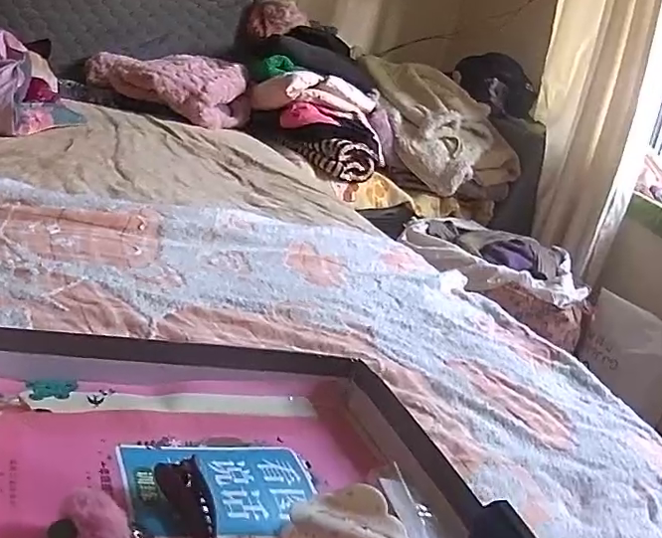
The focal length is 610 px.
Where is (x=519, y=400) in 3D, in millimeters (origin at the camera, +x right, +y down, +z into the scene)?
(200, 130, 609)

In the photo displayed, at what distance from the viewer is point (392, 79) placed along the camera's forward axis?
207.9cm

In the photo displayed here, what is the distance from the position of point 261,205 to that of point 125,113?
0.789 meters

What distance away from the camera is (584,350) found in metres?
1.746

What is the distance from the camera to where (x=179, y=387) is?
1.406ft

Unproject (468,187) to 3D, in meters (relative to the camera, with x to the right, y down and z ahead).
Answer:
(0.454, -0.270, 1.966)

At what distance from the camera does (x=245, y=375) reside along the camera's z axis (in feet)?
1.498

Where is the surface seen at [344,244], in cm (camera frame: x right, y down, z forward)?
(2.1, -3.8, 93.4)

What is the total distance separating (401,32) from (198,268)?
7.437 feet

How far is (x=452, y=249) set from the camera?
63.82 inches

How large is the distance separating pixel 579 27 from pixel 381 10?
95.3cm

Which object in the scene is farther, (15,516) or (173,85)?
(173,85)

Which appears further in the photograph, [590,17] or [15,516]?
[590,17]

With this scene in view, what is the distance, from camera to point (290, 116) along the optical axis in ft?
5.908

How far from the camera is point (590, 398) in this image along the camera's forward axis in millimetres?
684

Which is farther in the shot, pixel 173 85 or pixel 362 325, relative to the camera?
pixel 173 85

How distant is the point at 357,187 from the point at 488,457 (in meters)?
1.383

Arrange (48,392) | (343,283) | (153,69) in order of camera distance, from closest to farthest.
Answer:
(48,392)
(343,283)
(153,69)

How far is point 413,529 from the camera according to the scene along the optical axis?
0.339 m

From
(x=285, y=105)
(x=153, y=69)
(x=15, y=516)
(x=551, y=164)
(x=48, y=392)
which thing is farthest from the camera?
(x=551, y=164)

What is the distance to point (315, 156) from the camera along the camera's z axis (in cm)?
176.7

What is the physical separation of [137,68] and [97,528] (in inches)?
64.17

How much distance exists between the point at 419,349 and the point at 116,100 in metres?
1.440
